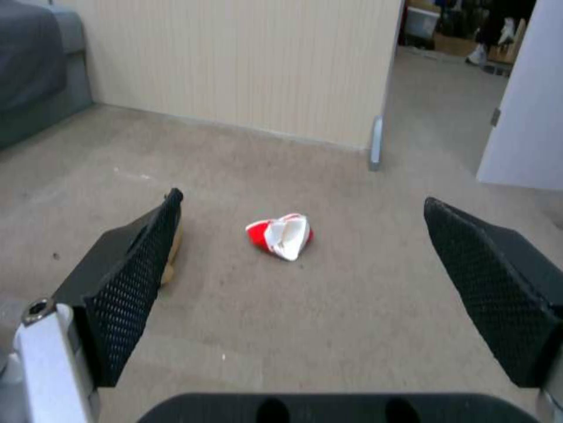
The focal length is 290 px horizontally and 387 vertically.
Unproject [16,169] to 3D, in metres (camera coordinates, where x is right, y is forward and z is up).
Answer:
(-0.814, 0.872, 0.099)

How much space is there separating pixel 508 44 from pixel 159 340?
12.084 ft

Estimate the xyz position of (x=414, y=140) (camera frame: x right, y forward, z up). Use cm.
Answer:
(60.7, 132.6, 25.1)

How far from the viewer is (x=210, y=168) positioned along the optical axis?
38.14 inches

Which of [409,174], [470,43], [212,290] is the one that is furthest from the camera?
[470,43]

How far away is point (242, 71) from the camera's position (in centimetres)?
114.8

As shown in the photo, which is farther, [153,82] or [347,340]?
[153,82]

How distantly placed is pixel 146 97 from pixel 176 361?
1040 mm

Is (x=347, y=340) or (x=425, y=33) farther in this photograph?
(x=425, y=33)

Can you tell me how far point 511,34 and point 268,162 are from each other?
313.4 cm

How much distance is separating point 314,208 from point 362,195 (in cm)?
18.1

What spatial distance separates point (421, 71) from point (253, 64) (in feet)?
6.676

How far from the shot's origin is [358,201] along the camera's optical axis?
0.903 metres

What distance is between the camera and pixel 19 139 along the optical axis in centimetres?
98.4

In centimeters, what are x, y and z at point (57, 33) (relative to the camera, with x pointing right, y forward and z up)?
(-82.3, 104.0, 48.9)

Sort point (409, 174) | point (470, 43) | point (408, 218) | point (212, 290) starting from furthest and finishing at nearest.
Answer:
point (470, 43) > point (409, 174) > point (408, 218) > point (212, 290)

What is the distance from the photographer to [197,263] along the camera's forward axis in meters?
0.654

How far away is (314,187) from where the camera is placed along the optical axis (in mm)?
941

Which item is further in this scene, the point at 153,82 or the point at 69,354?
the point at 153,82

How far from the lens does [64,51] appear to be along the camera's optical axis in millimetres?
1085

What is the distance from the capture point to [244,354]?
0.503 metres

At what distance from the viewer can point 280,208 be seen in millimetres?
836

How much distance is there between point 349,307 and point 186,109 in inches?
38.54
